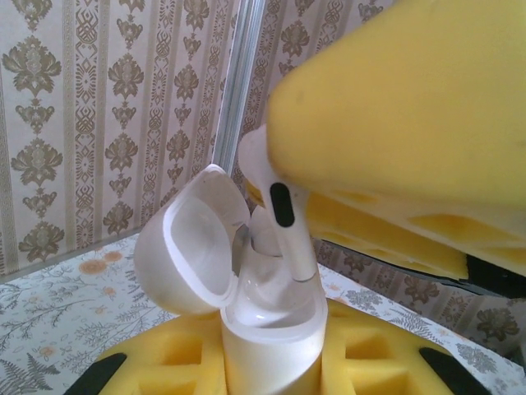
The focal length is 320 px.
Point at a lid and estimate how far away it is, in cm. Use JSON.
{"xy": [189, 250], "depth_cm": 5.9}
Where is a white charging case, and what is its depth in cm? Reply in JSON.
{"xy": [271, 329], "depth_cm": 5.7}
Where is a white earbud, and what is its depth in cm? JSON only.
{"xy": [279, 206], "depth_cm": 5.3}
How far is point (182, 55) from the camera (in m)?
0.619
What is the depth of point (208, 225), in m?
0.071
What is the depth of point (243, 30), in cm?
71.0
